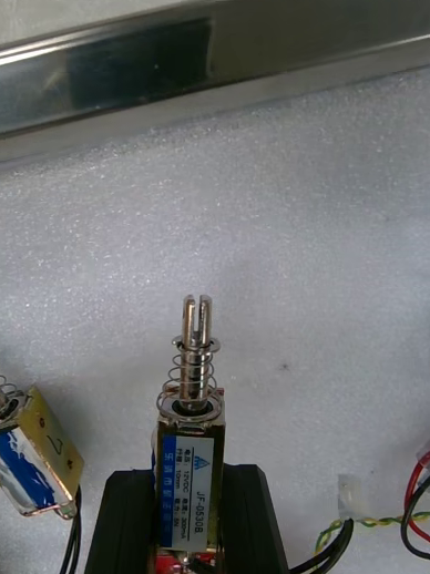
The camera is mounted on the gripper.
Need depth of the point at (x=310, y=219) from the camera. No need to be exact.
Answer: roughly 0.11 metres
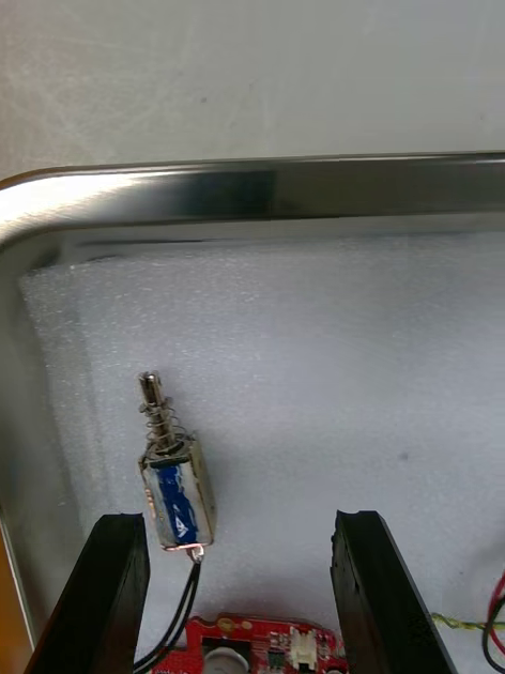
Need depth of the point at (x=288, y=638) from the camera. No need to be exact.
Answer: roughly 0.14 metres
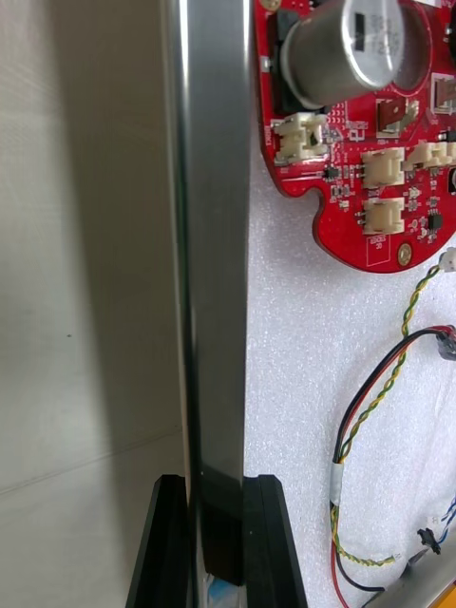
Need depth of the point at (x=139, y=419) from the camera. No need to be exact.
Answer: roughly 0.12 metres
